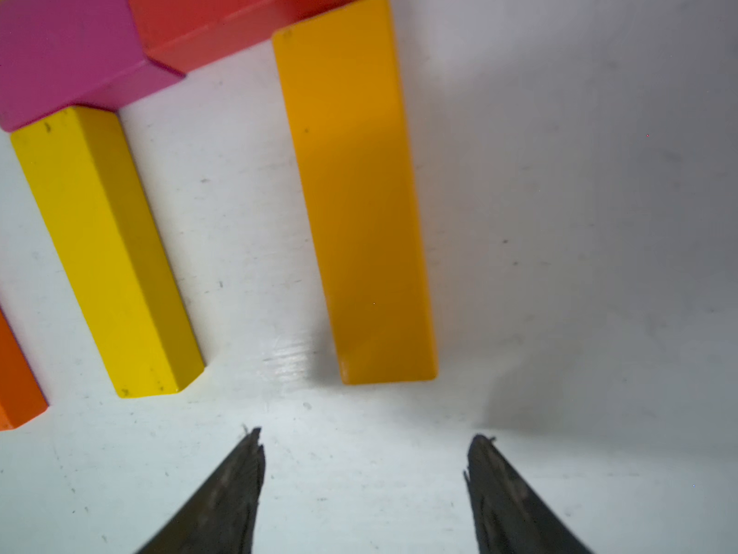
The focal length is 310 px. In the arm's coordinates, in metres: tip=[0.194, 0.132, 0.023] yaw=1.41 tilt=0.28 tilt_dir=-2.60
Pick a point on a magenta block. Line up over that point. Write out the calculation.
Magenta block: at (56, 54)
Where the gripper would land: (379, 409)
Offset right in the picture ≈ -0.095 m
Offset up in the picture ≈ 0.108 m
Picture right, in the arm's axes = (cos(yaw), sin(yaw)) = (cos(1.41), sin(1.41)) = (0.160, 0.987)
Picture up, in the arm's axes = (-sin(yaw), cos(yaw)) = (-0.987, 0.160)
Move = offset right * picture right + offset up * picture up = -0.095 * (0.160, 0.987) + 0.108 * (-0.987, 0.160) = (-0.122, -0.076) m
Goal = tip + move = (0.194, 0.132) + (-0.122, -0.076) = (0.072, 0.056) m
Length of the move = sqrt((-0.122)^2 + (-0.076)^2) = 0.144 m
Already lined up (within 0.02 m)? 0.144 >= 0.02, so no
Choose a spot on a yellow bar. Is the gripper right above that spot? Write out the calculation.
Yellow bar: at (336, 52)
Where the gripper would land: (379, 409)
Offset right in the picture ≈ -0.012 m
Offset up in the picture ≈ 0.103 m
Picture right, in the arm's axes = (cos(yaw), sin(yaw)) = (cos(1.41), sin(1.41)) = (0.160, 0.987)
Picture up, in the arm's axes = (-sin(yaw), cos(yaw)) = (-0.987, 0.160)
Move = offset right * picture right + offset up * picture up = -0.012 * (0.160, 0.987) + 0.103 * (-0.987, 0.160) = (-0.104, 0.005) m
Goal = tip + move = (0.194, 0.132) + (-0.104, 0.005) = (0.090, 0.137) m
Length of the move = sqrt((-0.104)^2 + 0.005^2) = 0.104 m
Lined up (within 0.02 m)? 0.104 >= 0.02, so no
